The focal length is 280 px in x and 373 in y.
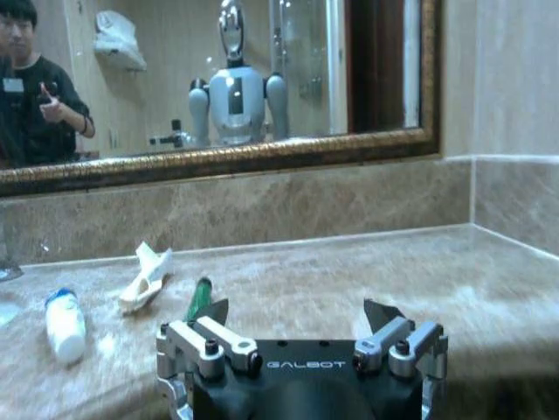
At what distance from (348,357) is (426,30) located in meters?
0.644

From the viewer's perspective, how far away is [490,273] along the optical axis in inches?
17.25

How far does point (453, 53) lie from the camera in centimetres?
62.3

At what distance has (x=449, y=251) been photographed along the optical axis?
52.9 cm

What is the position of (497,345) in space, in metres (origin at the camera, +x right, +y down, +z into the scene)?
(0.245, 0.109, 0.318)

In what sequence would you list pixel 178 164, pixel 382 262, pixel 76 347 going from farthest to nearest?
pixel 178 164
pixel 382 262
pixel 76 347

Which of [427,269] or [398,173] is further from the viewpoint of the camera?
[398,173]

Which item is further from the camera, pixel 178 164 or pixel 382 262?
pixel 178 164

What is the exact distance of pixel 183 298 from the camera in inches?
17.80

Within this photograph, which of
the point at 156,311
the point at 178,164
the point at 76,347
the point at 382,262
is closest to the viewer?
the point at 76,347

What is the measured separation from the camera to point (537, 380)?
0.326 m

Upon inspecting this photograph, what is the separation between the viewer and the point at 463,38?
0.609m

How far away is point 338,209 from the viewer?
665 millimetres

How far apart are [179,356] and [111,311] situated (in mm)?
338

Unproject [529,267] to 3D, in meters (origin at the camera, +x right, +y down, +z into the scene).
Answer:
(0.393, 0.060, 0.443)

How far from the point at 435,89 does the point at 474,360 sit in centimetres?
46.8

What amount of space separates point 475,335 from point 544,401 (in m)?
0.108

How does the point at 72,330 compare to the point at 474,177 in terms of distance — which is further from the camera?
the point at 474,177

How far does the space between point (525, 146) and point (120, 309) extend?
73.0 cm

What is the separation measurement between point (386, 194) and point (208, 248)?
1.406 ft

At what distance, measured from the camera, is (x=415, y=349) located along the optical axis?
0.136 m

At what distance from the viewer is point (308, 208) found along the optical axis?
66.6cm

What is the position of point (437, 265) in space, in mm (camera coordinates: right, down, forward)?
(267, 63, 482)
